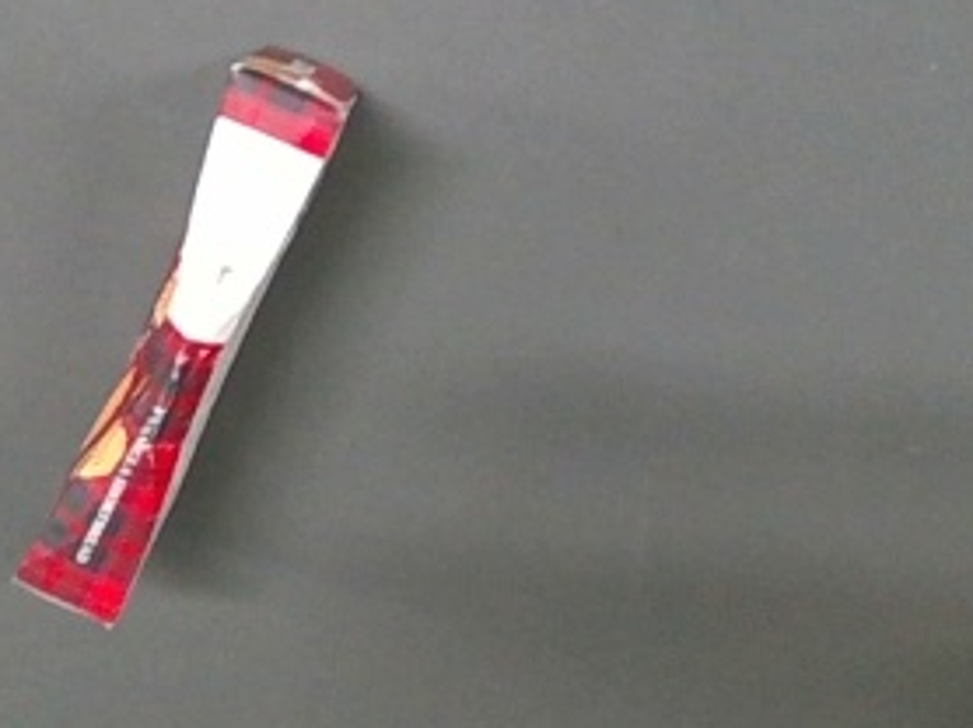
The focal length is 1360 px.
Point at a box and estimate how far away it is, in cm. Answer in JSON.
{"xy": [187, 337], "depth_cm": 46.6}
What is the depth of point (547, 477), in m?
0.58
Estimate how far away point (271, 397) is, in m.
0.58
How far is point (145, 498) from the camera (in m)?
0.49
